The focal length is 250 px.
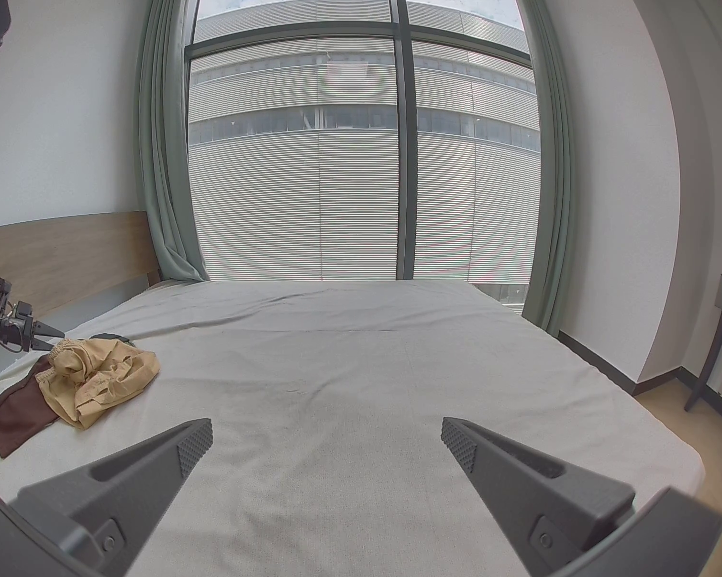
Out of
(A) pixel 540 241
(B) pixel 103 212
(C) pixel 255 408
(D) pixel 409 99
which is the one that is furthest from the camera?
(A) pixel 540 241

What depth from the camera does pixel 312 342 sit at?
2.335 ft

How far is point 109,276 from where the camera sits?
88.7 centimetres

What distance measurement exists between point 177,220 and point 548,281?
2369 mm

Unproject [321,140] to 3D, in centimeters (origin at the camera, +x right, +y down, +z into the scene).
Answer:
(-21.6, -88.8, 134.3)

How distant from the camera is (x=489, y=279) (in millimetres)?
1575

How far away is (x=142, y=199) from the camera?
1.121 metres

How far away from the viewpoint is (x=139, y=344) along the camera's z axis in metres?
0.596

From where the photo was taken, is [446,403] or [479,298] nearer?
[446,403]

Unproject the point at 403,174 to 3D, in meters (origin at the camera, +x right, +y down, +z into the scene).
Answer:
(0.258, -0.667, 1.391)

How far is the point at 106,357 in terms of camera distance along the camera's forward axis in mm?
404

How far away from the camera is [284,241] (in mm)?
1459

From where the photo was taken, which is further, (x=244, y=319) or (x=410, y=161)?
(x=410, y=161)

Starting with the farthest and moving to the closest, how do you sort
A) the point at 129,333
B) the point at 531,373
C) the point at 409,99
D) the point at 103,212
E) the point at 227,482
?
1. the point at 409,99
2. the point at 103,212
3. the point at 129,333
4. the point at 531,373
5. the point at 227,482

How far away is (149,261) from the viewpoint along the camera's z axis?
1.207m

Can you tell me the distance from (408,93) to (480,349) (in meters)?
1.405

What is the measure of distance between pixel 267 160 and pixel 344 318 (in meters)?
1.090

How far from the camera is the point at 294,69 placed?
47.26 inches

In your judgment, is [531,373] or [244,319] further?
[244,319]

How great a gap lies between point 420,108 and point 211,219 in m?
1.443

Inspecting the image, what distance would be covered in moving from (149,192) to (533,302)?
2.528 m

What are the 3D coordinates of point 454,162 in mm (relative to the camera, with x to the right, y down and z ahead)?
(574, -749, 1377)

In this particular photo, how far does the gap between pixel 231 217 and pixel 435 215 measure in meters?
1.240
